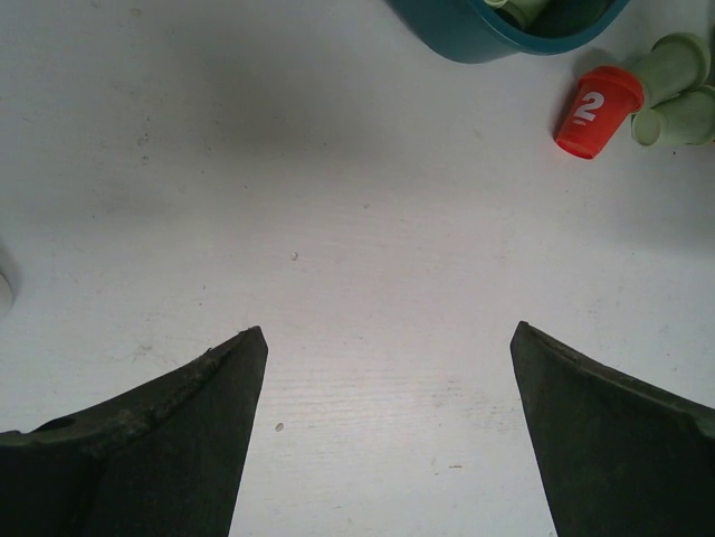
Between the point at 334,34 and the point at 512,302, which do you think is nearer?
the point at 334,34

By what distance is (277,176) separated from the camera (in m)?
0.210

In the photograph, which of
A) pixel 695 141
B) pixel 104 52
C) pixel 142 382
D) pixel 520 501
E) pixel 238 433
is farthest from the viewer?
pixel 520 501

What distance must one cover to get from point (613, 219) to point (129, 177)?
28.5 cm

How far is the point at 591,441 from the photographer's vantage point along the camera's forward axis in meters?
0.089

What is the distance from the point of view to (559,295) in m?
0.280

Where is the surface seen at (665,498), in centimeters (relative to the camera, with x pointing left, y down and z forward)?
(-4.9, 3.6, 6.9)

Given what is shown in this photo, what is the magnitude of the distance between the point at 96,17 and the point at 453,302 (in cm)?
21.6

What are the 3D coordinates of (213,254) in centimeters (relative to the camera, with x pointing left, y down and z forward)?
(6.8, -0.7, 20.6)

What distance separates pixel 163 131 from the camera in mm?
190

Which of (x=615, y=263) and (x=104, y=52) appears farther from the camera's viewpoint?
(x=615, y=263)

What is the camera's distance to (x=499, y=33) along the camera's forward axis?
16.7 cm

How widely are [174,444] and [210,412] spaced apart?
0.017 metres

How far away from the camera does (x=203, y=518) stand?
9.4 centimetres

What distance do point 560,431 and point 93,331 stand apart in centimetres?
19.0

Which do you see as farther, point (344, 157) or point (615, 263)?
point (615, 263)

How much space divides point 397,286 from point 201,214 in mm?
107

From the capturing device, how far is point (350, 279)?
23.1 cm

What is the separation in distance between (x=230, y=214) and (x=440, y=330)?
5.25 inches

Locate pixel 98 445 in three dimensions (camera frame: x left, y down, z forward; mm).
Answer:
(36, 24, 60)

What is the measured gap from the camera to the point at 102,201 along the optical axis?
0.613 ft

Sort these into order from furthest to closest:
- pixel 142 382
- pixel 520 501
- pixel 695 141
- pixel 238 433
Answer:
1. pixel 520 501
2. pixel 695 141
3. pixel 142 382
4. pixel 238 433

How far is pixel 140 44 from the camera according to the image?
182mm
